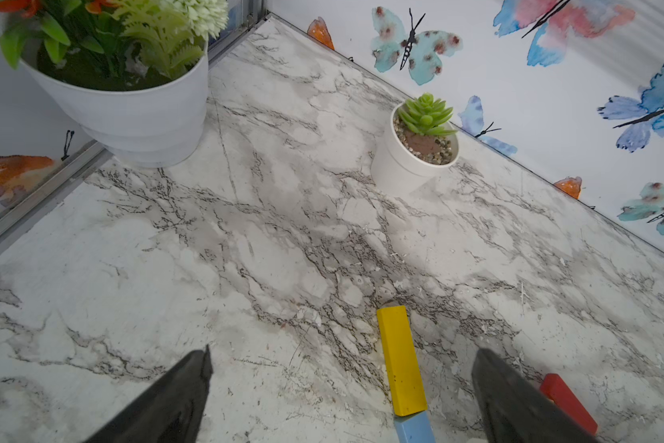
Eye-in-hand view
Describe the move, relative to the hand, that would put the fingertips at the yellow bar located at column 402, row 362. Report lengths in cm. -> 6.6 centimetres right / 16.3 centimetres down / 11.2 centimetres forward
